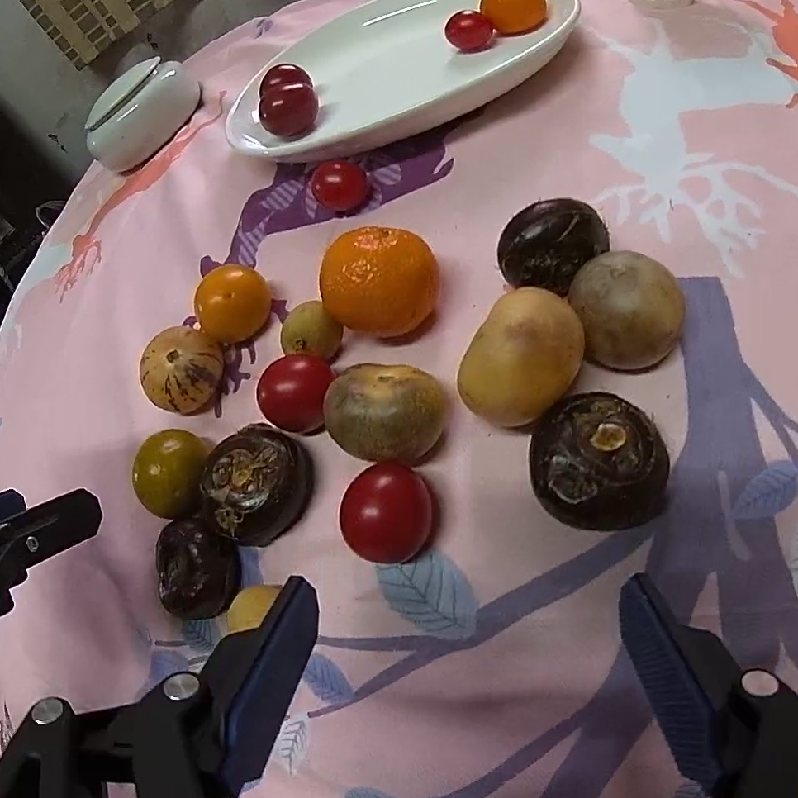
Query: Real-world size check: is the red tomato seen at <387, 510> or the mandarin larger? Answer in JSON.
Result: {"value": "mandarin"}
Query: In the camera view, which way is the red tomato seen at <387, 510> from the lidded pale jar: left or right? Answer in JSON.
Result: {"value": "right"}
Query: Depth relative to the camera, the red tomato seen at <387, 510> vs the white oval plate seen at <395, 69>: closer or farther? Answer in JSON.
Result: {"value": "closer"}
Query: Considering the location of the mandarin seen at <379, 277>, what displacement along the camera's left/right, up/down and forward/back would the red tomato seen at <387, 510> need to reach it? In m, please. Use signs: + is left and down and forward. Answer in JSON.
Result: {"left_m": 0.007, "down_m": -0.081, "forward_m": 0.019}
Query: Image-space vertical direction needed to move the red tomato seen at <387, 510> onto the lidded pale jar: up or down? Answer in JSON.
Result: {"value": "up"}
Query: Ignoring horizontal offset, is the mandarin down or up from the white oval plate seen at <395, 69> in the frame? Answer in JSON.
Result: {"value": "down"}
